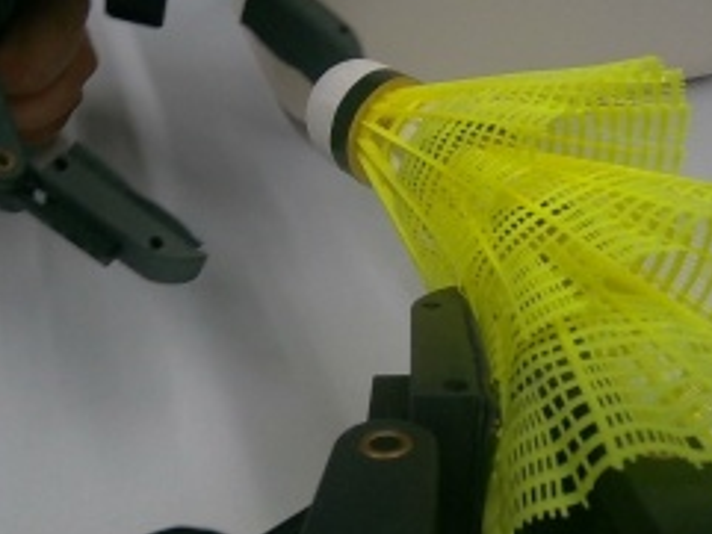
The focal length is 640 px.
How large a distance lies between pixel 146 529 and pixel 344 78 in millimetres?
118

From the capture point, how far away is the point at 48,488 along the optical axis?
0.168 m

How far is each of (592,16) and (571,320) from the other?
214 millimetres

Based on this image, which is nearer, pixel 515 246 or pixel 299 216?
pixel 515 246

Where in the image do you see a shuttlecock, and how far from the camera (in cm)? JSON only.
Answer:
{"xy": [604, 284], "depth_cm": 9.1}

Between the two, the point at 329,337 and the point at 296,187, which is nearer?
the point at 329,337

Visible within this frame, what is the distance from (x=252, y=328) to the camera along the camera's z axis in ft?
0.668

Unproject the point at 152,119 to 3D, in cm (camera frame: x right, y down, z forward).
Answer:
(-8.3, -6.1, 28.0)

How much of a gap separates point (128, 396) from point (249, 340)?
0.122 feet

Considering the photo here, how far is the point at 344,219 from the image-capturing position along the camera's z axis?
9.39 inches

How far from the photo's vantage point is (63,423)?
0.594 feet

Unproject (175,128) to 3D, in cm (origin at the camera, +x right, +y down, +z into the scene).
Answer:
(-7.3, -5.6, 27.6)

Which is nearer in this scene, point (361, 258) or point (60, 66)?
point (60, 66)

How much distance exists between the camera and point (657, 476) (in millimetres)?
62

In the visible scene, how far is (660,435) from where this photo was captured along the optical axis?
7.0 cm

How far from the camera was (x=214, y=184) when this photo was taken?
0.825ft

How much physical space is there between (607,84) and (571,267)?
0.053 meters

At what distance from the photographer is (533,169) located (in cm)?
11.4
